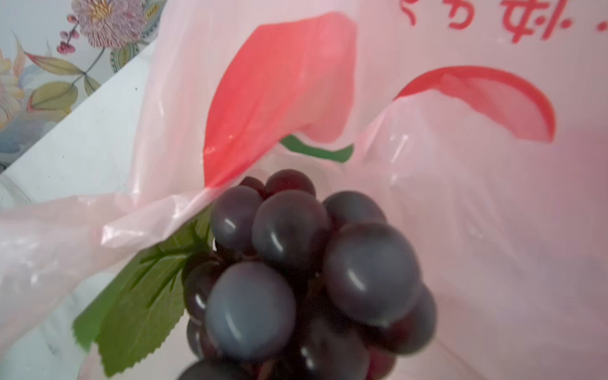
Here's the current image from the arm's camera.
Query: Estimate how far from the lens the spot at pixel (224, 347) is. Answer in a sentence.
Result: Relative to the camera, the spot at pixel (224, 347) sits at a depth of 6.1 cm.
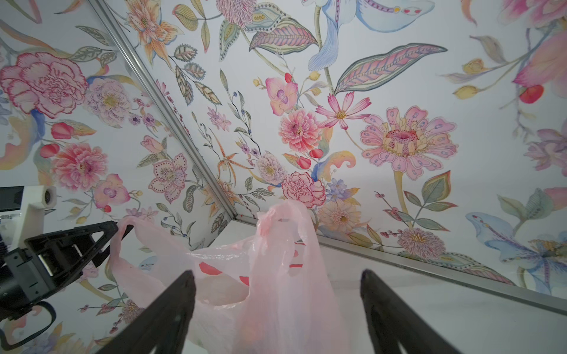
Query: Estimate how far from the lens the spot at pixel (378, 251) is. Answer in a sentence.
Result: Relative to the camera, the spot at pixel (378, 251) sits at a depth of 54.3 cm.
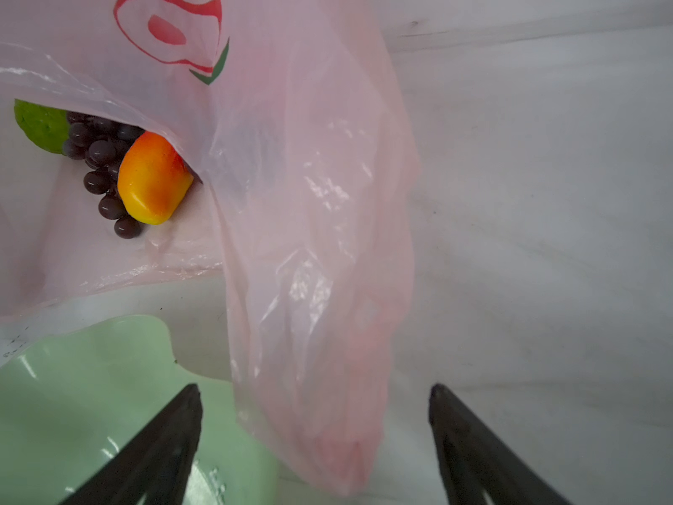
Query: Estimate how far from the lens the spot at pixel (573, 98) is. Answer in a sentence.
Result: Relative to the camera, the spot at pixel (573, 98) sits at a depth of 20.8 cm.
